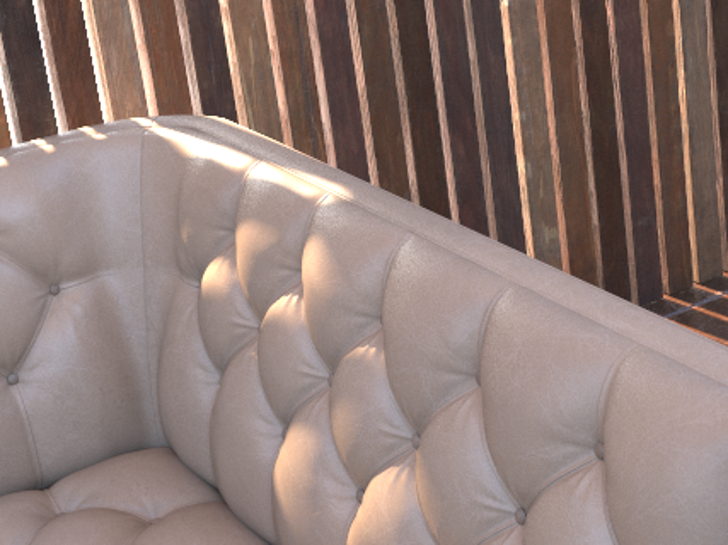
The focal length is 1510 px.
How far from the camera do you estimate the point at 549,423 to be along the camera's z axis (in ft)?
5.89

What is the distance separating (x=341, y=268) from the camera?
7.22ft

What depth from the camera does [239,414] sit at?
2477 mm

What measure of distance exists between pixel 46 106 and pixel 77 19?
0.18 meters

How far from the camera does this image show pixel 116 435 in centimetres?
280

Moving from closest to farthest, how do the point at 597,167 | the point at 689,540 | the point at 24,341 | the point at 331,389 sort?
the point at 689,540 → the point at 331,389 → the point at 24,341 → the point at 597,167

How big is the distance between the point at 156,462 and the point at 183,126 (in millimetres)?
616

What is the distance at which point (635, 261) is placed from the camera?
12.4ft

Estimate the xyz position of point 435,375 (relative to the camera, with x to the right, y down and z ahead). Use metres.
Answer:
(0.09, 0.13, 2.01)

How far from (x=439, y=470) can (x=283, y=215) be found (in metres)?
0.57

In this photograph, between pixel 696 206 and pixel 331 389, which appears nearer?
pixel 331 389

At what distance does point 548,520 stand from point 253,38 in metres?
1.56

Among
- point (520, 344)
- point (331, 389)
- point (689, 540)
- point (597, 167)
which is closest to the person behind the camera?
point (689, 540)

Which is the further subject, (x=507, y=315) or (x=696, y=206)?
(x=696, y=206)

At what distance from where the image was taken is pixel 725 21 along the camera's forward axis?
371 centimetres

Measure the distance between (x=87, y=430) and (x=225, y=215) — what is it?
51cm

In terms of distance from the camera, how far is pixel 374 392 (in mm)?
2135

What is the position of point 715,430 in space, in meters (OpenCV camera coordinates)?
(0.35, 0.16, 1.59)

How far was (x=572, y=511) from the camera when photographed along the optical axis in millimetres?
1768

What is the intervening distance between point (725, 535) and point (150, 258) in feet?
4.74

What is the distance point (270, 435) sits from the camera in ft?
8.03

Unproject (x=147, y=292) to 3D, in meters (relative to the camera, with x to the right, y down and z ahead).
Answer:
(-0.40, 0.04, 2.80)

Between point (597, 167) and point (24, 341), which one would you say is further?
point (597, 167)
